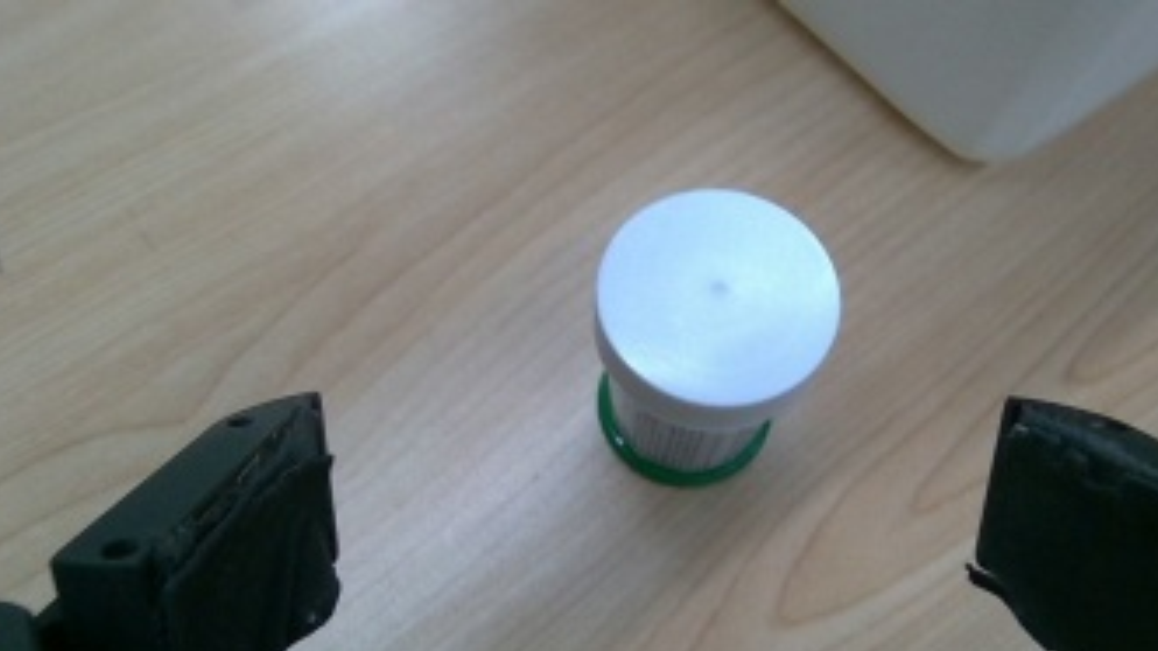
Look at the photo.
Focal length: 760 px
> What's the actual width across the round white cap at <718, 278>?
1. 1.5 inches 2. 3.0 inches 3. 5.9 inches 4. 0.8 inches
1. 1.5 inches
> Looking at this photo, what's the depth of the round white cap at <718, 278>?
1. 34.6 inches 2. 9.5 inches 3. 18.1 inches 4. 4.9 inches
4. 4.9 inches
